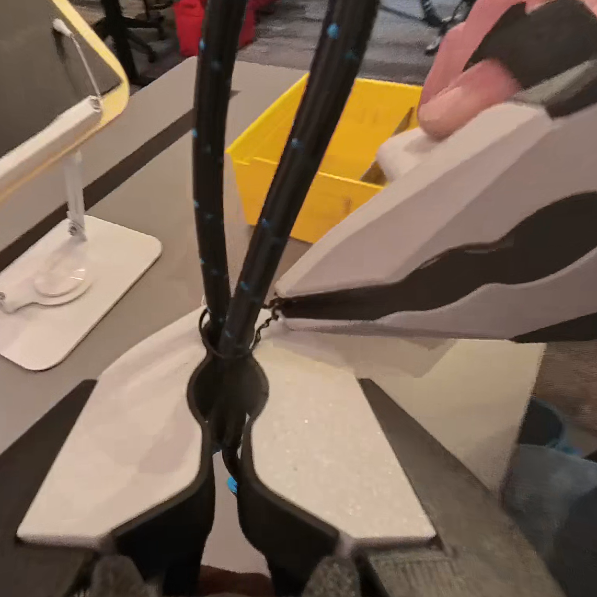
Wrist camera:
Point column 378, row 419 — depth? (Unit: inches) It's 3.3 inches away.
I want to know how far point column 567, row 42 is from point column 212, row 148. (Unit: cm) Roughly 9.1 centimeters in a straight line.
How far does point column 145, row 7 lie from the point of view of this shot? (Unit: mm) 3178 millimeters.
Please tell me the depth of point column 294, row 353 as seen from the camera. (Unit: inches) The depth is 4.0 inches.
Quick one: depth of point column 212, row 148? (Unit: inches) 3.3 inches or so.
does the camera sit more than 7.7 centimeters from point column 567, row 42 yes
